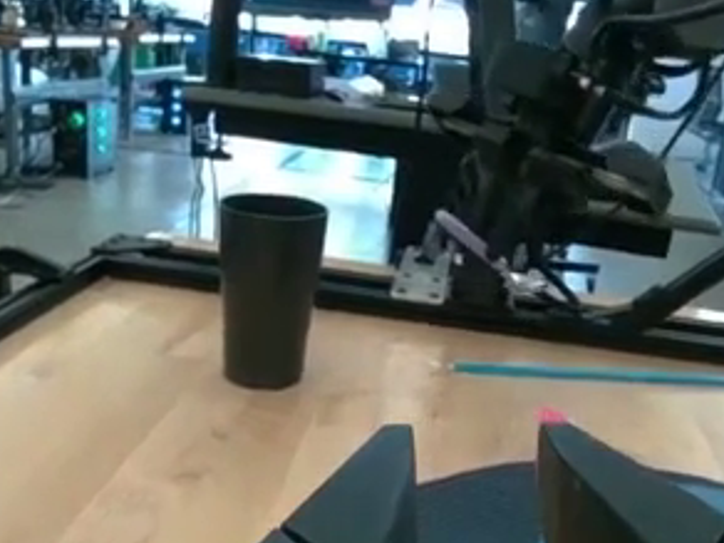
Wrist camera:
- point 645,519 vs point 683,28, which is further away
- Point 683,28.
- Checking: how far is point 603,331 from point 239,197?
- Around 37.9cm.
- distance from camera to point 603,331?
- Around 76.0cm.
